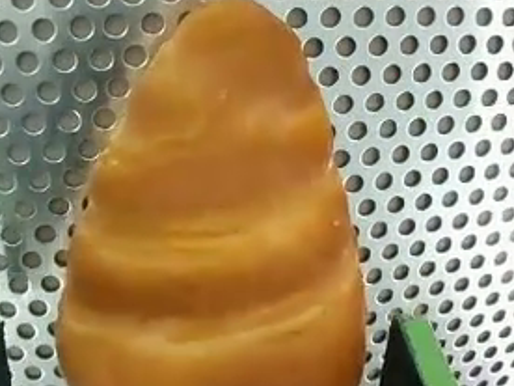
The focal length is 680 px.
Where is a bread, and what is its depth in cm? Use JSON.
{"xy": [213, 316], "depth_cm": 12.3}
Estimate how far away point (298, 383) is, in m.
0.125
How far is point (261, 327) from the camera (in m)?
0.123
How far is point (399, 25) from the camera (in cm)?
15.4
